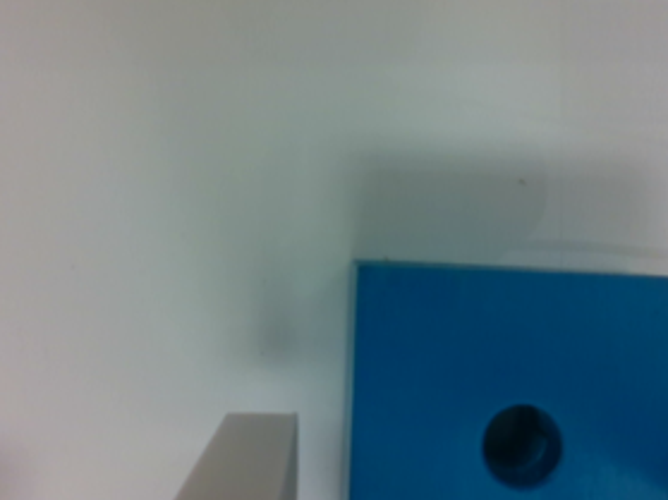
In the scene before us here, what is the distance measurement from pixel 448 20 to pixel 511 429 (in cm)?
9.7

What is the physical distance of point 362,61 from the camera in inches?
6.91

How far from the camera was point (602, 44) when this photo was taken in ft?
0.586

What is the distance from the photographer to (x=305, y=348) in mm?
176

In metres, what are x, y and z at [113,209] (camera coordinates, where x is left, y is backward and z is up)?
(0.052, -0.173, 0.010)

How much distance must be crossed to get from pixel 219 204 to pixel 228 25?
0.043 m

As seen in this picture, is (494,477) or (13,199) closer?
(494,477)

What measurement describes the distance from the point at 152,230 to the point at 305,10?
0.209 ft

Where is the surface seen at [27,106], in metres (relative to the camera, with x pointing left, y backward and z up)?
(0.071, -0.172, 0.033)

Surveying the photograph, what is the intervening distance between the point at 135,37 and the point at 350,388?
9.6 cm

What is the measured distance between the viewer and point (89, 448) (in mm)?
174

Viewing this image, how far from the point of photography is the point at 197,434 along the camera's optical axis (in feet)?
0.575

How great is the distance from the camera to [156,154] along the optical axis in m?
0.173

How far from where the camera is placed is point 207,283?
175 millimetres

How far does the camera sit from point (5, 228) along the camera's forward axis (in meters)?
0.172

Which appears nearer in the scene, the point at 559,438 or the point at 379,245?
the point at 559,438

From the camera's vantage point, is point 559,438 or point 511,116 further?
point 511,116

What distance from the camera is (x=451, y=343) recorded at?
0.150 meters

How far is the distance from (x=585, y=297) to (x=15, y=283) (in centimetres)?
12.7

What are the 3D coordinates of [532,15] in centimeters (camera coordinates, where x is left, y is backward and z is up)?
(-4.8, -17.7, 5.7)

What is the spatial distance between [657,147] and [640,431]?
0.230ft
